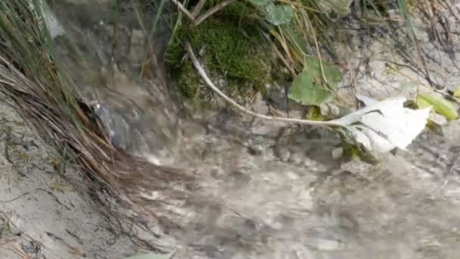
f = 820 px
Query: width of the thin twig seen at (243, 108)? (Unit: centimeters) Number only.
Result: 0.5
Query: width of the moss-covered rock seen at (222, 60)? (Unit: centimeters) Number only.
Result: 10.7
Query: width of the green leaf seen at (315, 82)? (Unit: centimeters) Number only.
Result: 5.3
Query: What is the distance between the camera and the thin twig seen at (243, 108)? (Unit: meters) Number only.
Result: 0.811
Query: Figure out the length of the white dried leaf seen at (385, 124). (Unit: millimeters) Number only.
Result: 87
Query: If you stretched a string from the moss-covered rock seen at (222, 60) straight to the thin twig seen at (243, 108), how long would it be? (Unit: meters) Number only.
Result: 0.055
